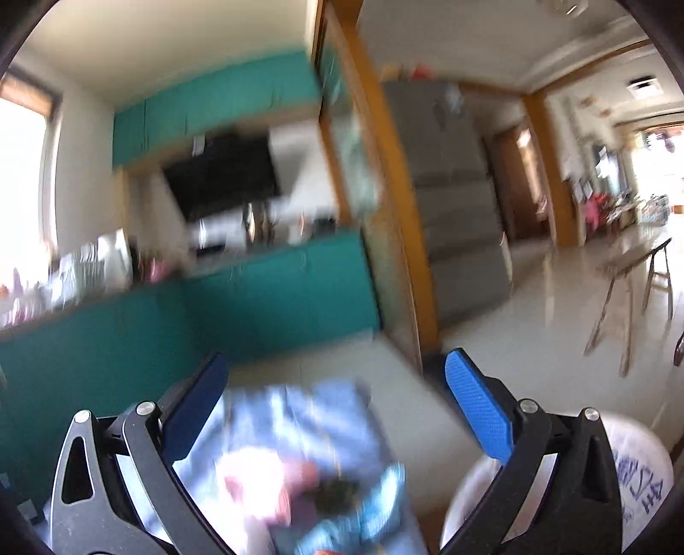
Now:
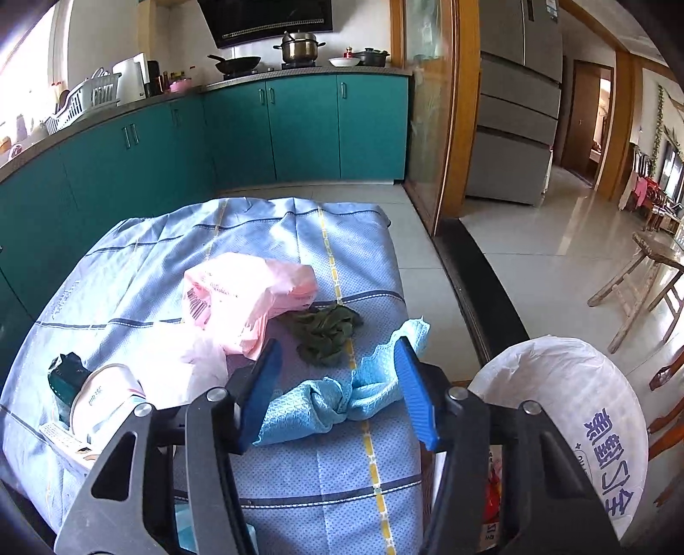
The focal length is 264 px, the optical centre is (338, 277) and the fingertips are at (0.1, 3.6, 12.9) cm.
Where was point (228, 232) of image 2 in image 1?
[240, 431]
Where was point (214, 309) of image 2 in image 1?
[246, 493]
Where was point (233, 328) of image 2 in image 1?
[268, 510]
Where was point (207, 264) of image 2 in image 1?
[231, 460]
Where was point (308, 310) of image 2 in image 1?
[318, 487]
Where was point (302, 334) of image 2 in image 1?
[316, 499]
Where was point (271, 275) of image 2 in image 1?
[285, 469]
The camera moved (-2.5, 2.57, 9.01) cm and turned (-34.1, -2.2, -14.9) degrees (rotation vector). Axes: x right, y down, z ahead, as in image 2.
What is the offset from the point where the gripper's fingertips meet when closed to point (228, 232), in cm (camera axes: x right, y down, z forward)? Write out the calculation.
Same point in image 1: (240, 431)
Lens distortion: too large to triangulate
Depth ≈ 33.1 cm
Right of the camera ≈ -14.9 cm
Down from the camera ≈ -6.1 cm
From the fingertips = (right, down, depth) − fingertips = (-14.9, -6.1, 33.1) − (0.1, 3.6, 12.9) = (-15.0, -9.7, 20.2) cm
Between the fingers? no
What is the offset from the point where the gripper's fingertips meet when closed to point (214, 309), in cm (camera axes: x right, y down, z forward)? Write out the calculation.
Same point in image 1: (246, 493)
Lens distortion: too large to triangulate
Depth ≈ 19.7 cm
Right of the camera ≈ -10.1 cm
Down from the camera ≈ 2.6 cm
From the fingertips = (right, down, depth) − fingertips = (-10.1, 2.6, 19.7) − (0.1, 3.6, 12.9) = (-10.2, -1.0, 6.8) cm
Between the fingers? no
